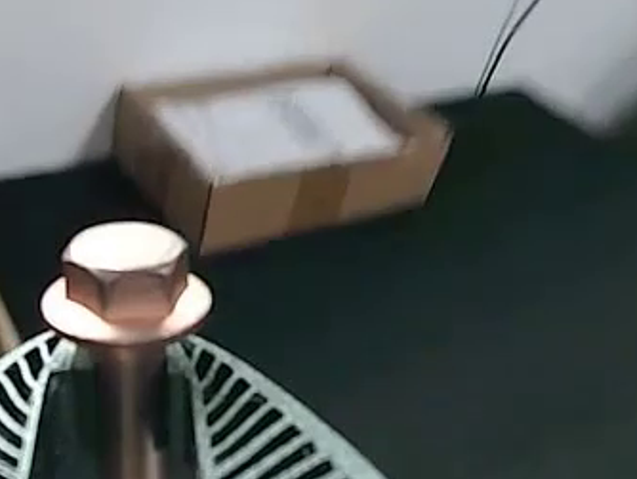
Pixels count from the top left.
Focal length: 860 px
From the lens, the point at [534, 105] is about 33.8 in away.
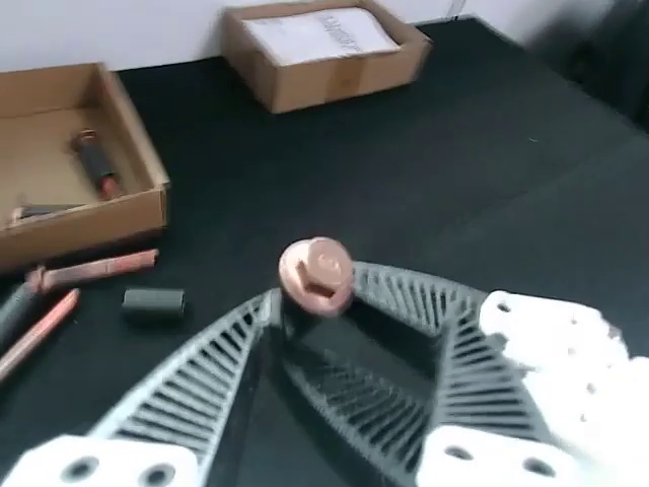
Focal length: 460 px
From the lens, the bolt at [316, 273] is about 5.1 in away.
